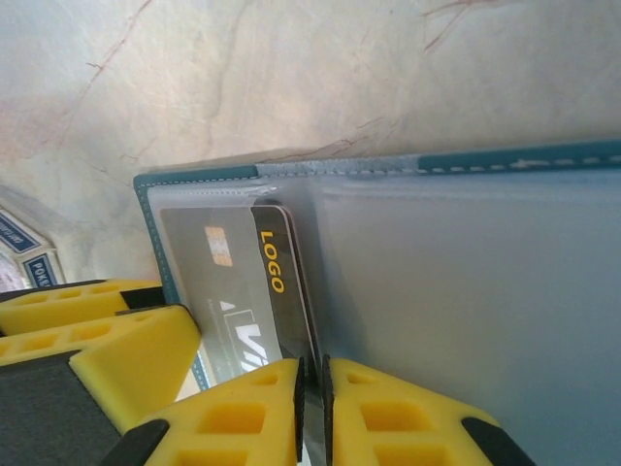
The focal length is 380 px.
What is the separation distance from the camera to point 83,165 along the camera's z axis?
153 mm

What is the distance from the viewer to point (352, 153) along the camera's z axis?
8.1cm

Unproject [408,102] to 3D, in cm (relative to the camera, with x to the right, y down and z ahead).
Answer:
(1.9, -2.4, 7.0)

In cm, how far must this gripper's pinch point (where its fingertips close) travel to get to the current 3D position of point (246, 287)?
2.9

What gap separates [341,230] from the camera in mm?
84

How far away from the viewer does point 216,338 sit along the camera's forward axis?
12.4 centimetres

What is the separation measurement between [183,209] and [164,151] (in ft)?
0.07

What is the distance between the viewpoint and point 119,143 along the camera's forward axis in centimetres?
13.1

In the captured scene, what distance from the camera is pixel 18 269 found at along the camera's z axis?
20.3cm

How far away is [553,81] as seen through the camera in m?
0.06

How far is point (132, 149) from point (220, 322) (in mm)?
65

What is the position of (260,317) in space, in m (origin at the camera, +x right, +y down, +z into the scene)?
(-0.012, 0.023, 0.104)

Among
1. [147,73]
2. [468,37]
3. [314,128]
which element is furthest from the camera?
[147,73]

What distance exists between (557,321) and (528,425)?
2.7 centimetres

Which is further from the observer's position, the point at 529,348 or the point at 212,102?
the point at 212,102

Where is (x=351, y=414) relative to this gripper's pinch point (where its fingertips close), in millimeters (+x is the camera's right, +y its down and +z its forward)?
(6, -5, -28)

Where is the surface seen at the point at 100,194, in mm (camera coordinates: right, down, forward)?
(-84, -16, 155)

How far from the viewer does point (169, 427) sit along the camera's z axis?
6.1cm

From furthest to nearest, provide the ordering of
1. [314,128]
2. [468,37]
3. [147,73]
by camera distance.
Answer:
1. [147,73]
2. [314,128]
3. [468,37]

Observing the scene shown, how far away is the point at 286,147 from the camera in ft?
0.30

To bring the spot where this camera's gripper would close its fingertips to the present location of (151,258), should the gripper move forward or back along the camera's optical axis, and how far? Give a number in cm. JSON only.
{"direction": "forward", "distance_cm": 5.9}

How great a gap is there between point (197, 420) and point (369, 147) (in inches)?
2.37

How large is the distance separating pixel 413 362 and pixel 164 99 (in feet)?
0.32

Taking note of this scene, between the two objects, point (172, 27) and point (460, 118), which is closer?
point (460, 118)

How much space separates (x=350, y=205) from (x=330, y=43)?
0.03 meters

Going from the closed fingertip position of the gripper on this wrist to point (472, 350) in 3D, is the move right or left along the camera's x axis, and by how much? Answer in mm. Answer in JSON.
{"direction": "right", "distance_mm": 32}
